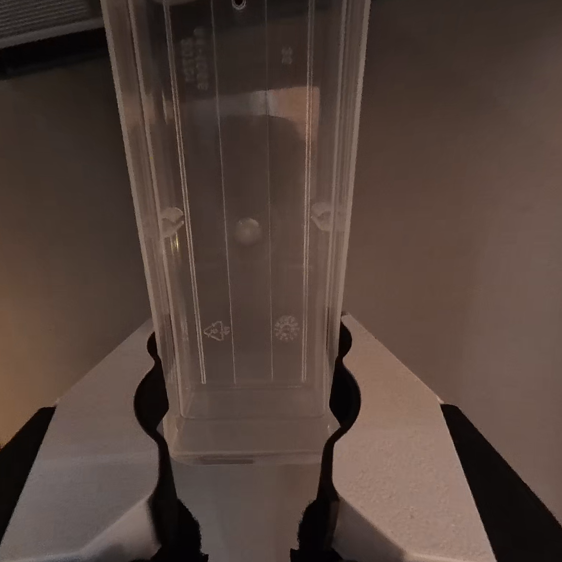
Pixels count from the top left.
The picture puts the spot at pixel <269, 196> at a depth of 15.0 cm.
The distance between the lens and the spot at pixel <155, 144> is 12.9 cm.
In the comparison between the spot at pixel <426, 47> and the spot at pixel <259, 351>, the closer to the camera is the spot at pixel <259, 351>.
Depth-wise, of the spot at pixel <177, 421> and the spot at pixel <262, 489>, the nearer is the spot at pixel <177, 421>.
The 3D distance between the spot at pixel <269, 196> and the spot at pixel <177, 421> comes to 8.6 cm.
Along the camera's viewing axis, the spot at pixel <228, 260> is 15.2 cm out.
The vector from the spot at pixel <259, 351> to the spot at pixel <262, 489> has a length of 14.8 cm.
